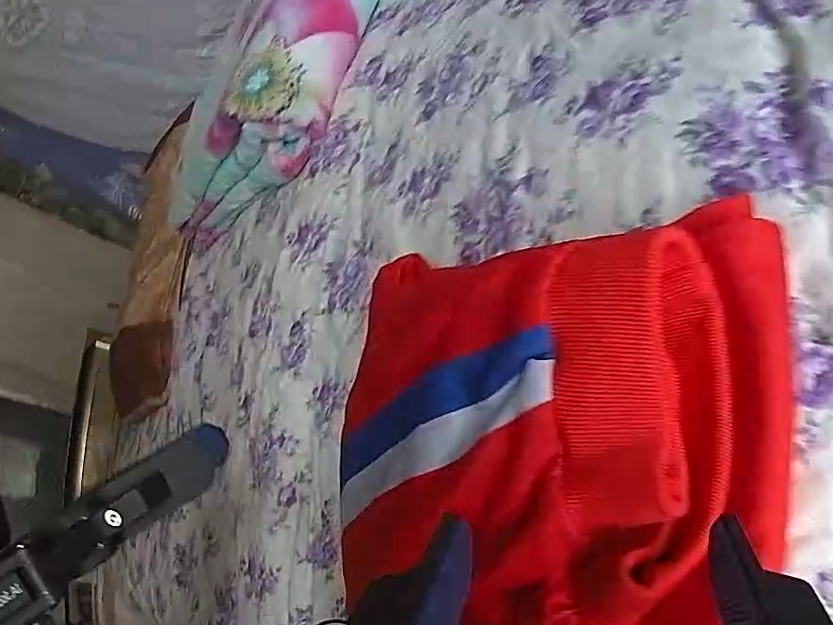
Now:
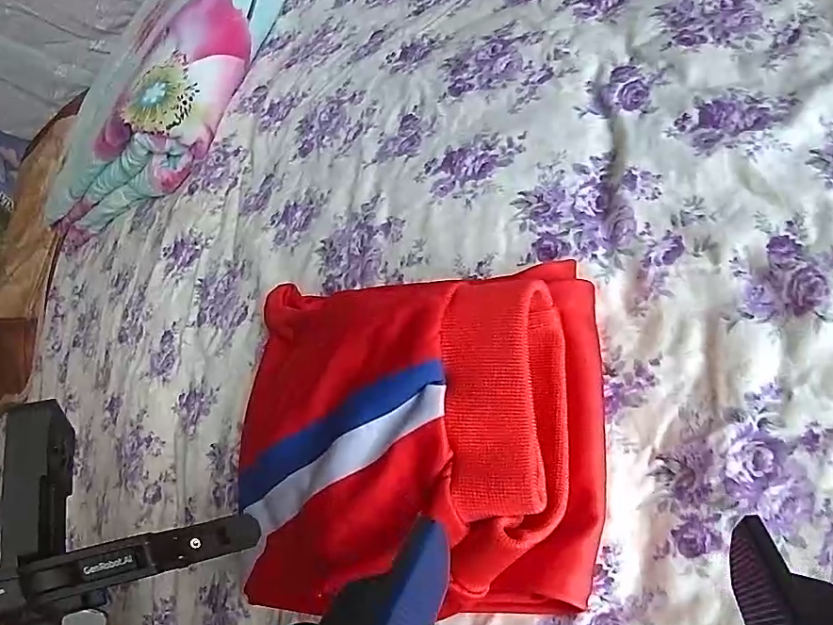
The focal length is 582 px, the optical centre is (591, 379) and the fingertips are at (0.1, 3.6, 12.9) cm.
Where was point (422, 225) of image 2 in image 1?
[569, 174]
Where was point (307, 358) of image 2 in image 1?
[405, 337]
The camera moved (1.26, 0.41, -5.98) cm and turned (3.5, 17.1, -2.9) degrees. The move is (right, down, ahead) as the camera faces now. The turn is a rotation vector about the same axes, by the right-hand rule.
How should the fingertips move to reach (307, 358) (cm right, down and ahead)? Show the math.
Same point in image 1: (405, 337)
Lens distortion: too large to triangulate
Estimated depth ≈ 27.2 cm
Right of the camera ≈ -14.5 cm
Down from the camera ≈ -1.1 cm
Offset = (right, down, depth) - fingertips = (-14.5, -1.1, 27.2) - (0.1, 3.6, 12.9) = (-14.6, -4.7, 14.3) cm
Between the fingers? no
